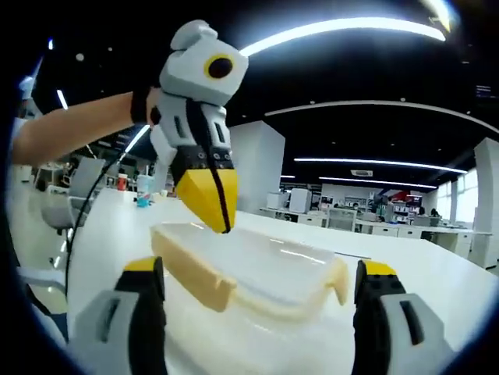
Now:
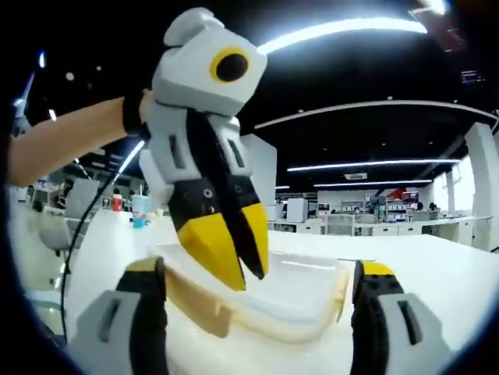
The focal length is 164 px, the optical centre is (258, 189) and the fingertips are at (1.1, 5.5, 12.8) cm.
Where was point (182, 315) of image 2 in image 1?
[181, 288]
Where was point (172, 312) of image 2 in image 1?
[172, 286]
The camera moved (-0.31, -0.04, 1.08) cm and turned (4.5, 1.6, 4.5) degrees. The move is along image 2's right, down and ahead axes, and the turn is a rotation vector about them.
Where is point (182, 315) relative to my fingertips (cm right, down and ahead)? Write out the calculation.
Same point in image 1: (181, 288)
Lens distortion: too large to triangulate
Depth ≈ 13.3 cm
Right of the camera ≈ -8.9 cm
Down from the camera ≈ 14.5 cm
From the fingertips = (right, down, depth) - fingertips = (-8.9, 14.5, 13.3) - (1.1, 5.5, 12.8) = (-10.0, 9.0, 0.5) cm
Between the fingers? no
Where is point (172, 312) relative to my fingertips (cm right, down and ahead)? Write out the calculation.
Same point in image 1: (172, 286)
Lens distortion: too large to triangulate
Depth ≈ 13.4 cm
Right of the camera ≈ -10.2 cm
Down from the camera ≈ 14.5 cm
From the fingertips = (right, down, depth) - fingertips = (-10.2, 14.5, 13.4) - (1.1, 5.5, 12.8) = (-11.3, 9.0, 0.6) cm
Between the fingers? no
